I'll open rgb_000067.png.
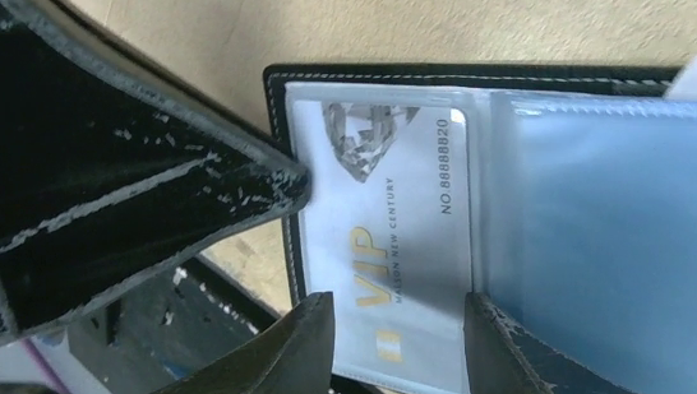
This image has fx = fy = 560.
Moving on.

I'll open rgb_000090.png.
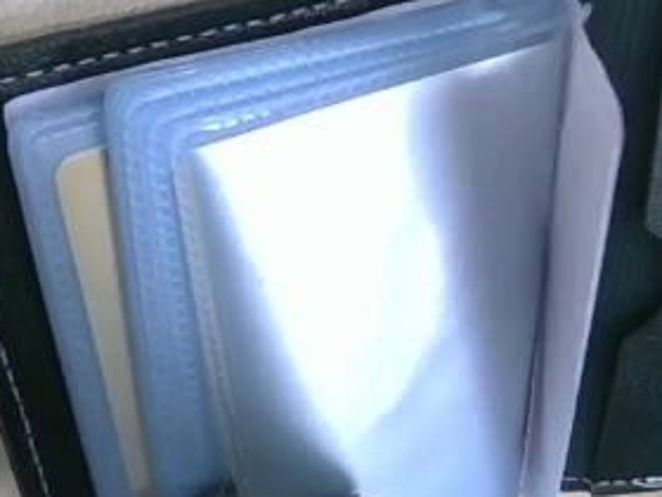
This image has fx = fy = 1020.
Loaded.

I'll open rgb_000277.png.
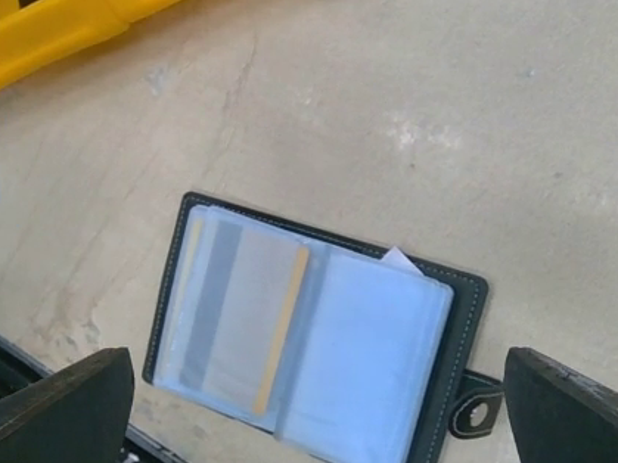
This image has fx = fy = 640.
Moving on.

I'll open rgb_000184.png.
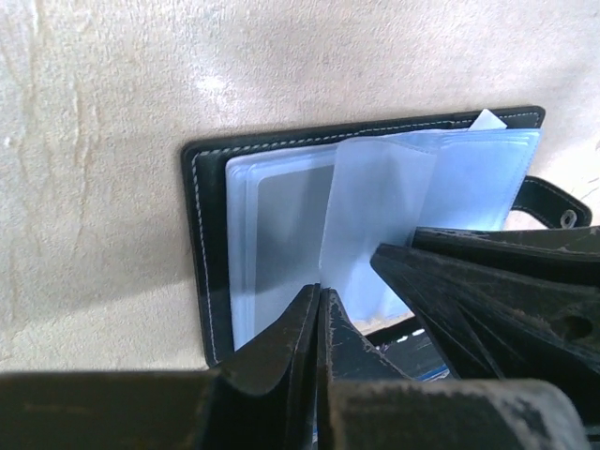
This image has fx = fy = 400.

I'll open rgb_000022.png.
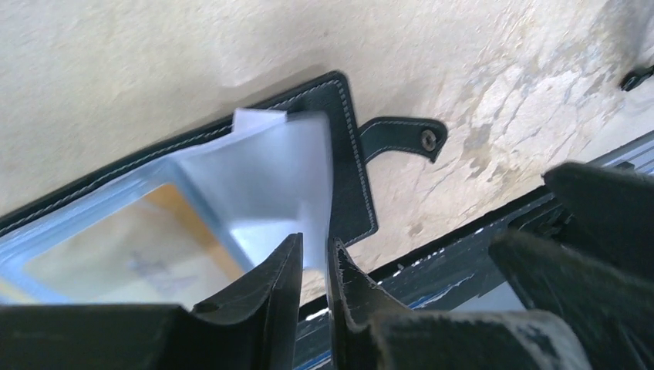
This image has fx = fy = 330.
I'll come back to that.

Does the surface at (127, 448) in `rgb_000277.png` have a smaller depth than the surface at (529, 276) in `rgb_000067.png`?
no
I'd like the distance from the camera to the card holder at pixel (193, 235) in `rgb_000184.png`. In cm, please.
13.3
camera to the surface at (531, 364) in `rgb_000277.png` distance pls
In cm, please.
12.8
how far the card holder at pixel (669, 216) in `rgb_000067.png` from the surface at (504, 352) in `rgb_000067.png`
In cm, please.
4.4
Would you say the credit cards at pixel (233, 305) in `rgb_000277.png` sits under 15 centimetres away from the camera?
no
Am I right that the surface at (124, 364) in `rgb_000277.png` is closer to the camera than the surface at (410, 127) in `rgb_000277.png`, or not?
yes
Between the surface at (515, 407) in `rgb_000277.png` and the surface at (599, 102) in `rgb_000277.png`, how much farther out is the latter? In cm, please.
11.7
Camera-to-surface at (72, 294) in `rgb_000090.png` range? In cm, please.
12.8
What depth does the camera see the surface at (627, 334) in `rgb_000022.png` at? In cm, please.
8.8
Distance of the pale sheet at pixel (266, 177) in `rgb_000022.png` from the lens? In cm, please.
14.2
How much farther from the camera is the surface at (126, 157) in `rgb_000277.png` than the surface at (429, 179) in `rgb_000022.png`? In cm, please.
13.2
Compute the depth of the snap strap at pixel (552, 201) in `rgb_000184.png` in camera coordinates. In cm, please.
18.7
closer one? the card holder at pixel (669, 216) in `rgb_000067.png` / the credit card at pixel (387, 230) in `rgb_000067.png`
card holder
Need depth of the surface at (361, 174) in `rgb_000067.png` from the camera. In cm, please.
15.3
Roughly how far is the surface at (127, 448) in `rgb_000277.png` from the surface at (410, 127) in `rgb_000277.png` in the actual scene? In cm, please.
22.8
